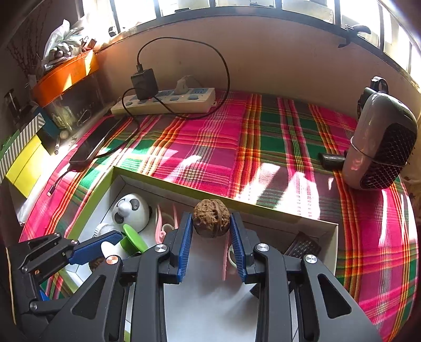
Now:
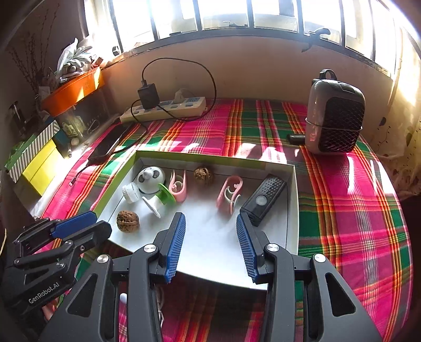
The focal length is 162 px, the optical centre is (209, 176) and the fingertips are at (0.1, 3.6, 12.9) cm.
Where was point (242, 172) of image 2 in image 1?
[262, 221]
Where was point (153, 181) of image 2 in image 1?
[133, 216]
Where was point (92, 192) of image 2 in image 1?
[69, 210]
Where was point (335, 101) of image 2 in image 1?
[395, 129]
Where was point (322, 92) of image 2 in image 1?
[382, 113]
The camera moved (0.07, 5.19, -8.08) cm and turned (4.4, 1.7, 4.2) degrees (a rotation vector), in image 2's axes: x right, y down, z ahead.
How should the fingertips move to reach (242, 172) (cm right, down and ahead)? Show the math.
In image 1: (262, 221)
Lens distortion: small
With the camera's turn undone = (262, 221) rotated by (-4.4, -1.7, -4.2) degrees = (262, 230)
Disparity in y = 230 - 172 = 58 px
Pixels from centre = 230 - 176 = 54 px
Depth = (focal length * move down - pixels from centre * move ahead) / disparity = (162 * 5.19 - 54 * (-8.08)) / 58 = (840.78 - (-436.32)) / 58 = 1277.1 / 58 = 22.0 cm
Right of the camera = (x - centre x) * depth / focal length = (242 - 209) * 22.0 / 162 = 4.5 cm
Down from the camera = (y - centre y) * depth / focal length = (172 - 176) * 22.0 / 162 = -0.5 cm
From the fingertips = (right, down, depth) - fingertips = (4.5, -0.5, 22.0) - (0.1, 3.6, 12.9) = (4.4, -4.1, 9.1) cm
Between the fingers? no
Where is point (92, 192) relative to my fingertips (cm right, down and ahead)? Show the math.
In image 1: (69, 210)
Lens distortion: too large to triangulate
Depth: about 24.8 cm
Right of the camera: about -22.2 cm
Down from the camera: about 3.1 cm
From the fingertips = (right, down, depth) - fingertips = (-22.2, 3.1, 24.8) - (0.1, 3.6, 12.9) = (-22.3, -0.5, 11.9) cm
Between the fingers? no
